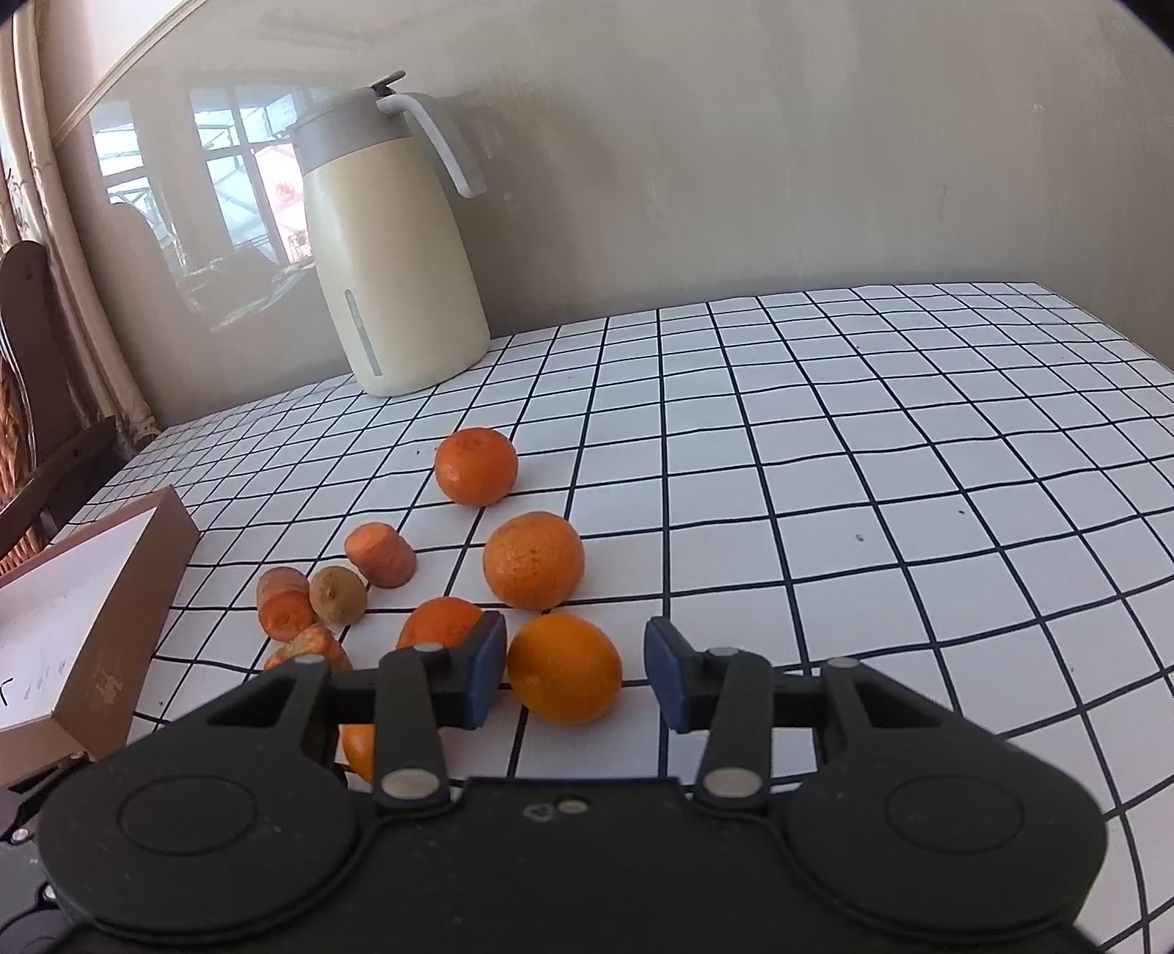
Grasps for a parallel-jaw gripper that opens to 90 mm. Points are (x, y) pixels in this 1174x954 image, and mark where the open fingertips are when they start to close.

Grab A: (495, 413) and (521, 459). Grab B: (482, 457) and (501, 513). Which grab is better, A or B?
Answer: B

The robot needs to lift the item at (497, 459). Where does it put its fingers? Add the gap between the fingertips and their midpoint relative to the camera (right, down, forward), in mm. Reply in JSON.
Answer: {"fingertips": [[412, 518], [553, 452]], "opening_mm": 82, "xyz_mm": [-47, -8, 282]}

